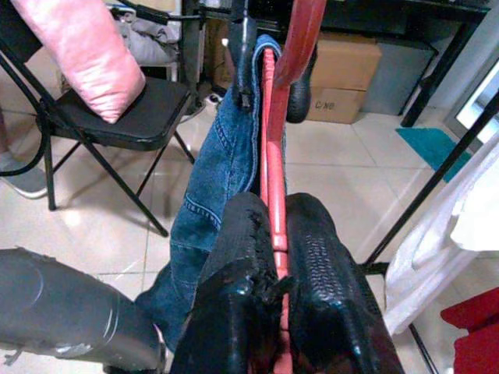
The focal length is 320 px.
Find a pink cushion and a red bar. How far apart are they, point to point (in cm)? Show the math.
Pink cushion: at (79, 47), depth ≈ 78.8 cm
Red bar: at (274, 202), depth ≈ 8.3 cm
Difference across the image ≈ 55.5 cm
Depth difference = 78.8 - 8.3 = 70.5 cm
Straight-line distance = sqrt(difference across the image^2 + depth difference^2) = sqrt(55.5^2 + 70.5^2) = 89.7 cm
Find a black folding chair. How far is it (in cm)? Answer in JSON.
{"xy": [160, 113], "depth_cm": 92.4}
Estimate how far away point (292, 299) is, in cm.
6.4
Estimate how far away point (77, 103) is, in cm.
90.1
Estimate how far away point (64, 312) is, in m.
0.310
